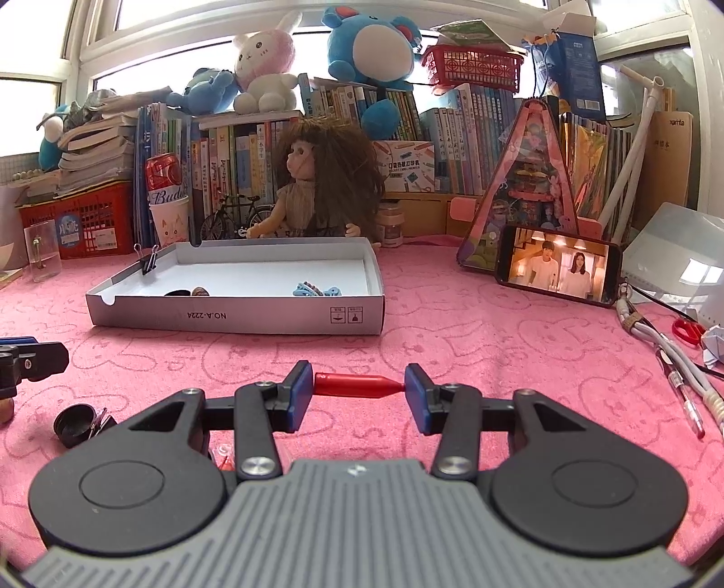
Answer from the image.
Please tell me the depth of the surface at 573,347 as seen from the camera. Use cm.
Approx. 25.5 cm.
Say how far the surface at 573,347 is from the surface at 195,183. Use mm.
Approx. 670 mm.
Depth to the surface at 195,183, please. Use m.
Approx. 0.593 m.
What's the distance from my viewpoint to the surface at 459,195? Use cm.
Approx. 60.5 cm.
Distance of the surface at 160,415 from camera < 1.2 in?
No.
